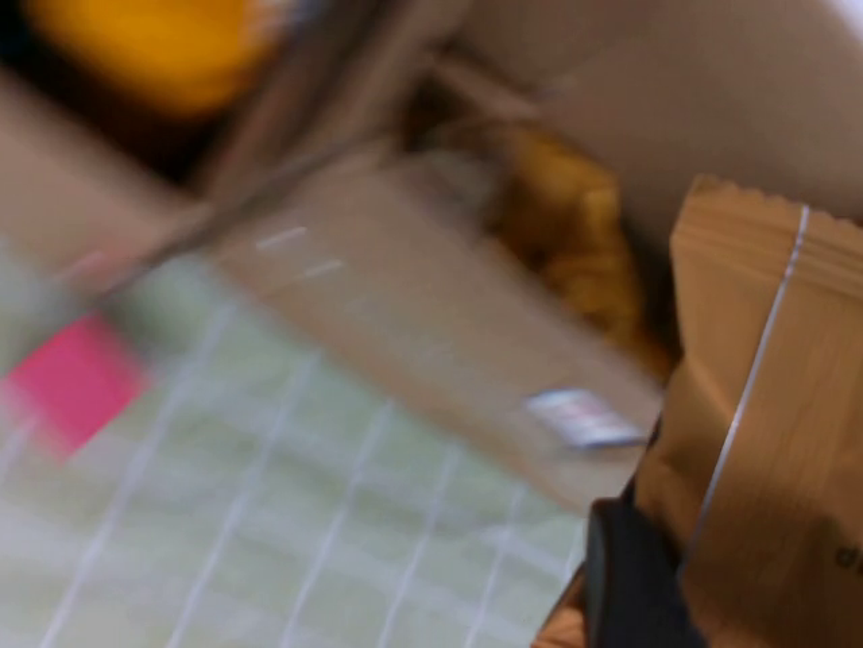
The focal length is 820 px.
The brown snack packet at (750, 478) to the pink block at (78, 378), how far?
10.9 inches
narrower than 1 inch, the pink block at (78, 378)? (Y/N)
N
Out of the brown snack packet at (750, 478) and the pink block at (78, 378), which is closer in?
the brown snack packet
